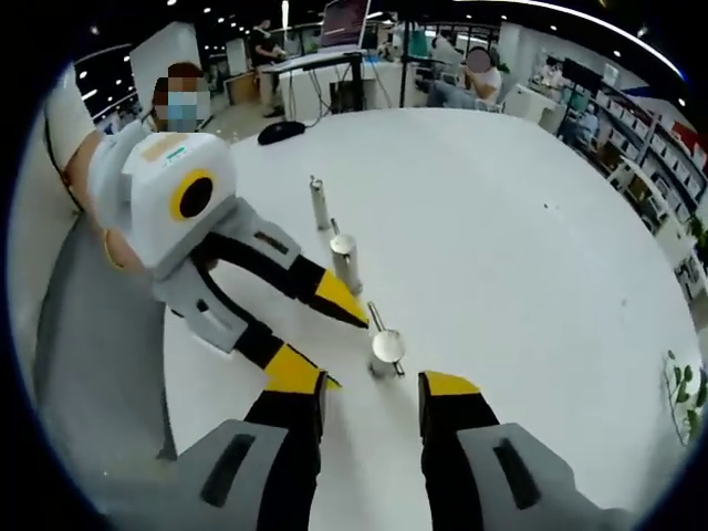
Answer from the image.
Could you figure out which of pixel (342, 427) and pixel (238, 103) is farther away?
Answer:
pixel (238, 103)
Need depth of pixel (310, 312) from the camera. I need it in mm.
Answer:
209
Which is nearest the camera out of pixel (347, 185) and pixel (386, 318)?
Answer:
pixel (386, 318)
